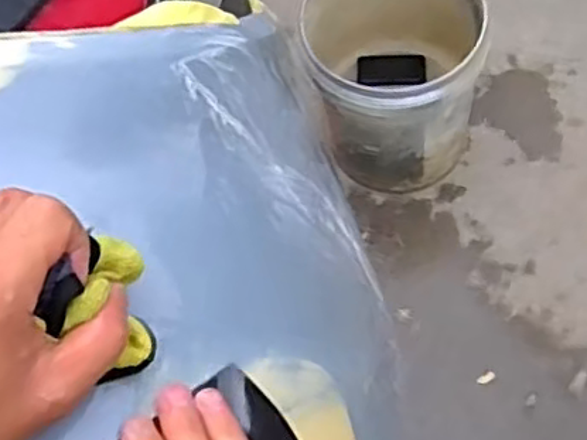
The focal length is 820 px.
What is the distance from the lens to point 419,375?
132.8 cm

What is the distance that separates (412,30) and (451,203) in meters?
0.337

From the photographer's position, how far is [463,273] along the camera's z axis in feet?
4.662

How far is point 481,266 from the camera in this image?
1.409m

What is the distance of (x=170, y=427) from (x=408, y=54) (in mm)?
1245

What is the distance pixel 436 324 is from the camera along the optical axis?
4.504 feet

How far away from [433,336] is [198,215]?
37.91 inches

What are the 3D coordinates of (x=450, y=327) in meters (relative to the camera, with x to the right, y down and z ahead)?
(0.263, 0.177, 1.366)

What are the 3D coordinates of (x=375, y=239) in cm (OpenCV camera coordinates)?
(15.1, 3.4, 149.2)

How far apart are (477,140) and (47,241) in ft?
4.194

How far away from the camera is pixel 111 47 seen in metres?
0.439

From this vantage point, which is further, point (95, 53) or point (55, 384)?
point (95, 53)

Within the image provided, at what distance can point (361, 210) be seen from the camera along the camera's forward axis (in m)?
1.505

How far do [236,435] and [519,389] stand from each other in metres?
1.042

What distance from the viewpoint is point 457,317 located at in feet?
4.487

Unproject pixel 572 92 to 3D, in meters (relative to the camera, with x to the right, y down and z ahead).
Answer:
(0.541, -0.246, 1.539)

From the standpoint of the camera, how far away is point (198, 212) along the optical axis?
0.473m

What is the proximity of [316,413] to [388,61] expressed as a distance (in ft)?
3.812

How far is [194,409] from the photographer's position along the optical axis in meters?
0.381
